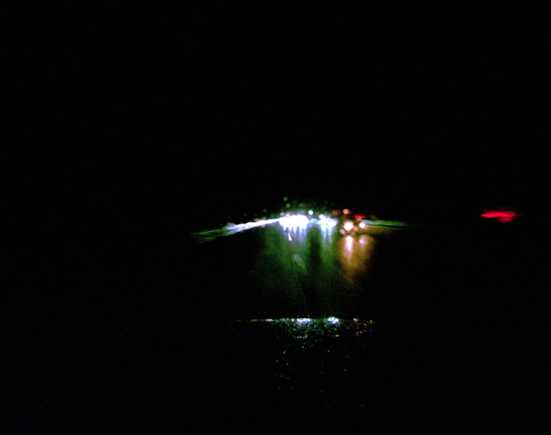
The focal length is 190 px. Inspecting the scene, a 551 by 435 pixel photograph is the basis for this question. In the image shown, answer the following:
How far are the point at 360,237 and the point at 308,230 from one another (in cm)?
908

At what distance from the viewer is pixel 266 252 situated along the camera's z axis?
9.38 m

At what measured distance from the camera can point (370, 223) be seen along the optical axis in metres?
29.1

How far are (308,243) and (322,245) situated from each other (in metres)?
1.01

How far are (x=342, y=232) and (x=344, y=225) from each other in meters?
0.73

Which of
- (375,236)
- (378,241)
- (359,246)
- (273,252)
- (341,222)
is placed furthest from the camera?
(341,222)

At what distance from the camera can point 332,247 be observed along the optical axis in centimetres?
1056

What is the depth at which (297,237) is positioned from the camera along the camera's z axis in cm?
1590

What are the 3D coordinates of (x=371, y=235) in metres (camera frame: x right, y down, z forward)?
(8.01, 1.31, 16.27)

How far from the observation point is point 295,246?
36.7ft

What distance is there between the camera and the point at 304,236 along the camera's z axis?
1656 centimetres

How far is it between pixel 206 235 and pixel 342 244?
25.9 ft

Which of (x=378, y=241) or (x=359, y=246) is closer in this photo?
(x=359, y=246)

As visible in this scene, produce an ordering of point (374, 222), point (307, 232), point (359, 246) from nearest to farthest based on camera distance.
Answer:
point (359, 246) → point (307, 232) → point (374, 222)

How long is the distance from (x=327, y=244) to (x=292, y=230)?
12530 mm

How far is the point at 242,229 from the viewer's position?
21.0 meters

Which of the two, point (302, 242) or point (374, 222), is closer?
point (302, 242)

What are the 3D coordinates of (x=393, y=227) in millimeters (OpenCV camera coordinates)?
(13763, 898, 22749)

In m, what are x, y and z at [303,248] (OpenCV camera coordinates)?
(1.44, 1.55, 10.49)

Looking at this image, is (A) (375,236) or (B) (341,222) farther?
(B) (341,222)

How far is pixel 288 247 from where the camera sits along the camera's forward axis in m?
10.7

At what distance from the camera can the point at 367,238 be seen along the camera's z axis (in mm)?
14120

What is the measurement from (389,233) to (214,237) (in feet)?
47.9
